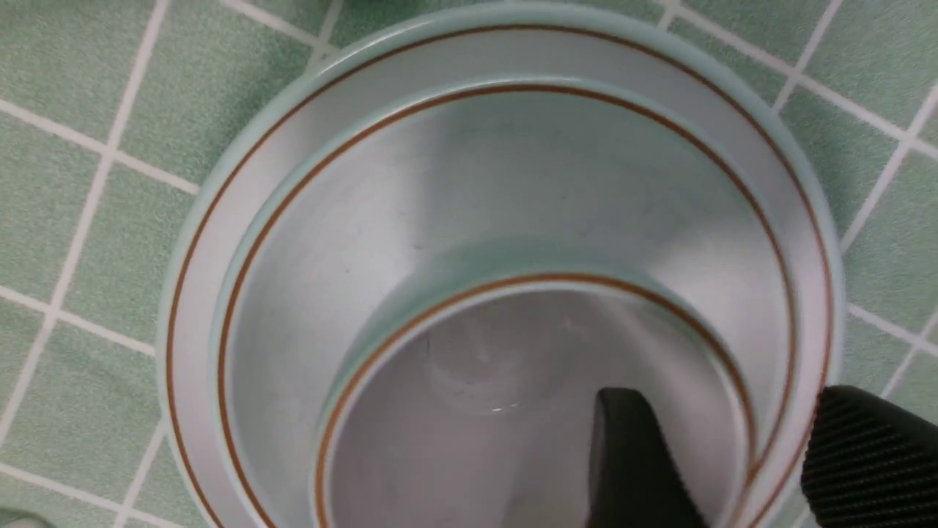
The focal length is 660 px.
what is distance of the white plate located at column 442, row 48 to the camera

The white plate located at column 442, row 48 sits about 0.150 m away.

